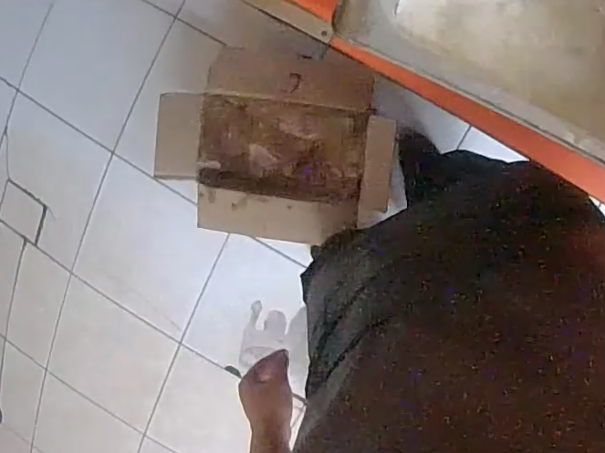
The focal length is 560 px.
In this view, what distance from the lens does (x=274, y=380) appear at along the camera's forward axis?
0.699 m

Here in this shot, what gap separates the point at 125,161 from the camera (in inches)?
59.23

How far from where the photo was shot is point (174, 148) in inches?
47.46

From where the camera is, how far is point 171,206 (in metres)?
1.505

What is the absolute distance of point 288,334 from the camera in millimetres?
825

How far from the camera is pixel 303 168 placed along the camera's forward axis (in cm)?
120.9

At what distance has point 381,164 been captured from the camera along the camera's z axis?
109.7cm

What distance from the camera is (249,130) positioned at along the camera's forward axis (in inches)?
47.09
